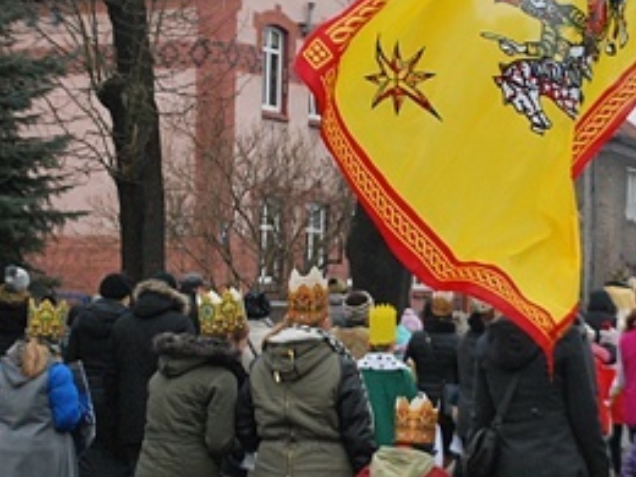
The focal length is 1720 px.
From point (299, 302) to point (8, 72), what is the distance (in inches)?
619

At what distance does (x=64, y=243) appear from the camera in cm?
3499

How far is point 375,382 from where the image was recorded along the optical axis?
12.3 meters

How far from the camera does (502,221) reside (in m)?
6.79

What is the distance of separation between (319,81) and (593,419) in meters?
2.07

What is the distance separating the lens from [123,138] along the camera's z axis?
758 inches

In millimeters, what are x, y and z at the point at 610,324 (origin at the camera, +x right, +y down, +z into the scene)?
(3065, 900, 17857)

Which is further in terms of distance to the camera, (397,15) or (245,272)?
(245,272)

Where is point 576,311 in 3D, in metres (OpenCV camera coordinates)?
(1.03, 0.29, 6.84)

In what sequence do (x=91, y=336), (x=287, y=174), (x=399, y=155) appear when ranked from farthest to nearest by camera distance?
(x=287, y=174) → (x=91, y=336) → (x=399, y=155)

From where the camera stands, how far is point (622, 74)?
23.9 ft

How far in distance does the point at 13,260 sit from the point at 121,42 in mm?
4358

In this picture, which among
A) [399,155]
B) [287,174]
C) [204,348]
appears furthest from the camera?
[287,174]

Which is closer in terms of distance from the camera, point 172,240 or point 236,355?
point 236,355

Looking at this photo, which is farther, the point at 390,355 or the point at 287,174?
the point at 287,174

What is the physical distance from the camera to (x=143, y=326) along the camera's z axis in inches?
466

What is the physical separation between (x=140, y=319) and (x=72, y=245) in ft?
78.1

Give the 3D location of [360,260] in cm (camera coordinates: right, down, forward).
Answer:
(54, 28, 2167)

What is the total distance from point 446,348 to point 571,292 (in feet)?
25.8

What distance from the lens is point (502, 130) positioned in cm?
687

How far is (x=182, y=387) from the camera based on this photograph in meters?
8.16

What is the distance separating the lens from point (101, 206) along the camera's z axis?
111 ft

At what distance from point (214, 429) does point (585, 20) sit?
2.57m
